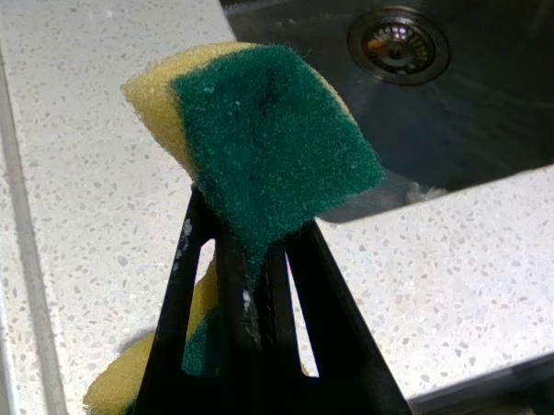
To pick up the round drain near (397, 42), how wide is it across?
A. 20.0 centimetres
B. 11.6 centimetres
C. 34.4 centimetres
B. 11.6 centimetres
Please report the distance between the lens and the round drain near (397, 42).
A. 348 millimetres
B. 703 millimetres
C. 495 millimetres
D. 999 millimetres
B. 703 millimetres
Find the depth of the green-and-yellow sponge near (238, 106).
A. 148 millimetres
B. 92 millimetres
B. 92 millimetres
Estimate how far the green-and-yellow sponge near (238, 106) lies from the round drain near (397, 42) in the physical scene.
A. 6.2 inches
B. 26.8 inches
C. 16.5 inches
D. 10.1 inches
B. 26.8 inches
